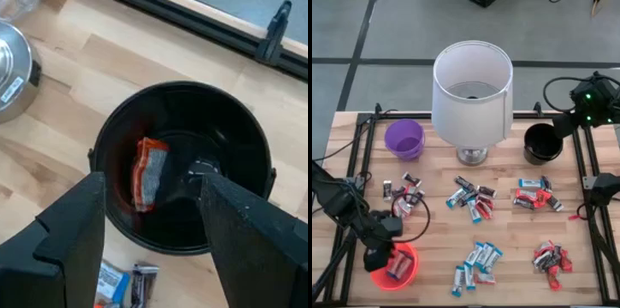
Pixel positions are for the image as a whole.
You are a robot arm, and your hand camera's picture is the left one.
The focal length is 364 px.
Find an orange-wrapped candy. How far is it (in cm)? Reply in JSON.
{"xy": [148, 172], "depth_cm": 40.2}
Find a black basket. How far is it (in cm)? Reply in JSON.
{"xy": [181, 169], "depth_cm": 41.4}
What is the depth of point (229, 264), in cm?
8.6
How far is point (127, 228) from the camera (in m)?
0.31
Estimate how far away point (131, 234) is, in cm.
29.7
